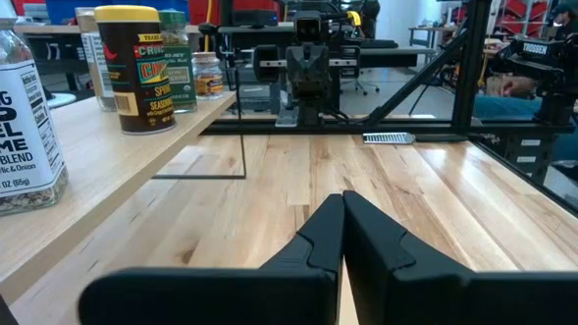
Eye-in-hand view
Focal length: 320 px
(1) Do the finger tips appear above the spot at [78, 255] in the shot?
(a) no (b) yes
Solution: (b) yes
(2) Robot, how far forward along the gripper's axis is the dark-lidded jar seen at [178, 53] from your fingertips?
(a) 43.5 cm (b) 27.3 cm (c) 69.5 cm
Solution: (b) 27.3 cm
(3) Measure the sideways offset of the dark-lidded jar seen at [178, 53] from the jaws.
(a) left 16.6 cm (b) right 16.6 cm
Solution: (a) left 16.6 cm
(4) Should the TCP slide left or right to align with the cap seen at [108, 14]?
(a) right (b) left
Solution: (b) left
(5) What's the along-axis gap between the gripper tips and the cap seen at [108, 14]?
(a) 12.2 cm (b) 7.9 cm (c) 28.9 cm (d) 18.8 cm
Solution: (d) 18.8 cm
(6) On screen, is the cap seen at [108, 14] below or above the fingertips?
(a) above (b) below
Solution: (a) above
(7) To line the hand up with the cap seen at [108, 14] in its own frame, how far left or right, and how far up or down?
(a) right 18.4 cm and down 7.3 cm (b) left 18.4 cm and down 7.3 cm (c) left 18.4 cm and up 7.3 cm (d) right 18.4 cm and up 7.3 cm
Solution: (c) left 18.4 cm and up 7.3 cm
